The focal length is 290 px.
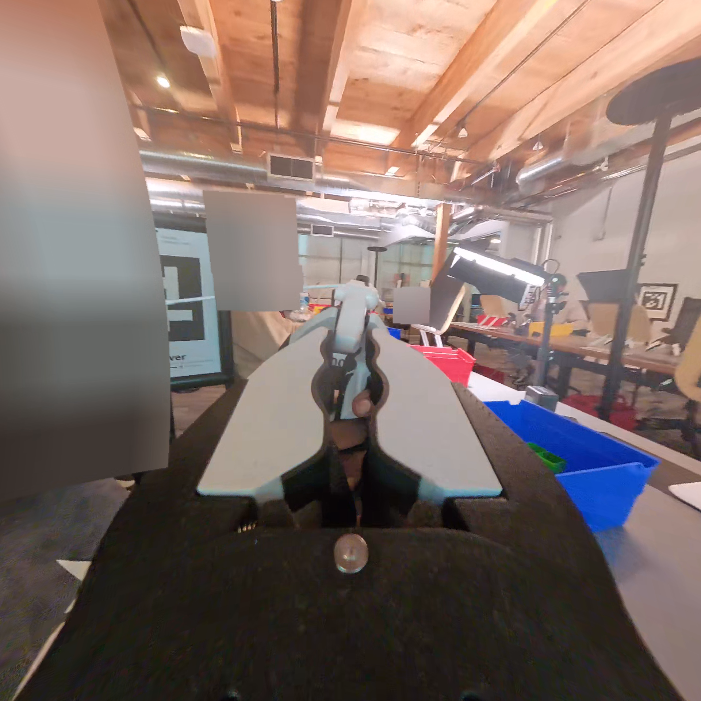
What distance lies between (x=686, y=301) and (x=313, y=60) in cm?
408.5

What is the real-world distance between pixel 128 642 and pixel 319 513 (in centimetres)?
7.5

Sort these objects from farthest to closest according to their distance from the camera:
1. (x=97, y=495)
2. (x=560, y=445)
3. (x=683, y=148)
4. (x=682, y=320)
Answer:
(x=683, y=148)
(x=682, y=320)
(x=560, y=445)
(x=97, y=495)

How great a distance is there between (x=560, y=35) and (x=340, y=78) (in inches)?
81.74

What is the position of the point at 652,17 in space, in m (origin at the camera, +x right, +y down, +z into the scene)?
(2.499, -2.756, 2.436)

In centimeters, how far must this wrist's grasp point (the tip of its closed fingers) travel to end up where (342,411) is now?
11.6

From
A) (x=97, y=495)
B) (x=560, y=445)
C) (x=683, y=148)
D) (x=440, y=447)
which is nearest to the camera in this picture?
(x=440, y=447)

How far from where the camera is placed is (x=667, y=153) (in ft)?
12.264

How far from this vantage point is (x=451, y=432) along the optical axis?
0.077 meters

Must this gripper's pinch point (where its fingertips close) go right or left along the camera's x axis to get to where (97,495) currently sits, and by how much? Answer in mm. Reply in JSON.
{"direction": "left", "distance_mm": 203}

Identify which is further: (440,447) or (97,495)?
(97,495)

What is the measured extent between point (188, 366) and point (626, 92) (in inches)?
78.62

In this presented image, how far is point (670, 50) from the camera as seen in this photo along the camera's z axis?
2395 mm

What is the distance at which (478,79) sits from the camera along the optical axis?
2.794 metres

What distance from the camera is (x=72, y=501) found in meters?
0.224

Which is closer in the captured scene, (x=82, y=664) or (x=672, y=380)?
(x=82, y=664)

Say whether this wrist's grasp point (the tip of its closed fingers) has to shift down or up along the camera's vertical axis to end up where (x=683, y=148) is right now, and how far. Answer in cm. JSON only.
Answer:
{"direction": "up", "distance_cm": 245.5}

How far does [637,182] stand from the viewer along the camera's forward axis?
4186 mm

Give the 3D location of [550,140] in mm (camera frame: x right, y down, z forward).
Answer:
(2804, -2953, 4133)

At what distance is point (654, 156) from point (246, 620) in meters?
2.037

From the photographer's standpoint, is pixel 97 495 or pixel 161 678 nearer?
pixel 161 678

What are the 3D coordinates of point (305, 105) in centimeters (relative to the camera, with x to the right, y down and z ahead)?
(-60.0, -323.4, 388.0)

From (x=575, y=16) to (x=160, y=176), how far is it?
207.47 inches

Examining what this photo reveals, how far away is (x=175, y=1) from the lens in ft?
8.196

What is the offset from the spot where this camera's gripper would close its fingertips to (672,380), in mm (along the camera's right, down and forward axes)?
(1615, 158, 1331)

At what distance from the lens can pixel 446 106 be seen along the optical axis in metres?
3.231

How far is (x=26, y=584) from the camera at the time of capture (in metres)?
0.181
